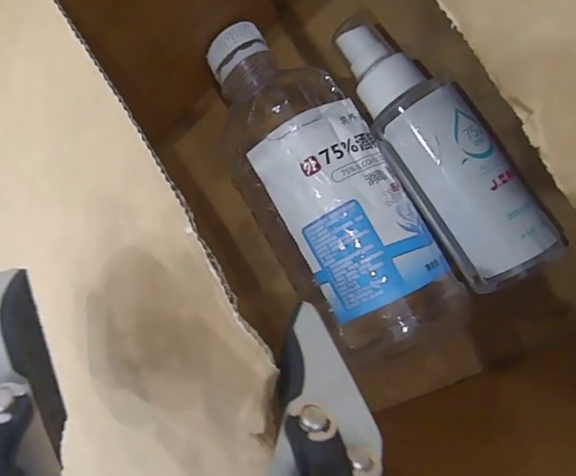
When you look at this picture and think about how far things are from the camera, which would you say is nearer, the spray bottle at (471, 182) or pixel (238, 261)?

spray bottle at (471, 182)

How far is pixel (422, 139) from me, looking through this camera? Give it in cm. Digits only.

21.4

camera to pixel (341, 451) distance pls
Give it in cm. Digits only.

8.4

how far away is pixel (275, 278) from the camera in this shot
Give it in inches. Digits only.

11.0

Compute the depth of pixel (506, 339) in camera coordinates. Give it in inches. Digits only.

9.7

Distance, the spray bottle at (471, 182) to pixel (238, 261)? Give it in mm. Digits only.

134

